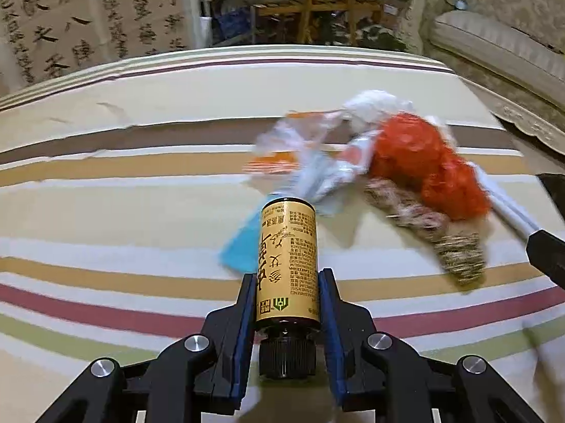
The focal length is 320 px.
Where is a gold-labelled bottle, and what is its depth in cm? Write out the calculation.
Location: (287, 269)
Edge pixels: (257, 287), (317, 287)
Size in the image = 317 - 257 = 60 px
Actual size ≈ 2.1 cm
Depth = focal length × actual size / size in the image = 320 × 2.1 / 60 = 11.2 cm
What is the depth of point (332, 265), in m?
0.16
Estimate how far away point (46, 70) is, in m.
0.62
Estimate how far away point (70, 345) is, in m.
0.12
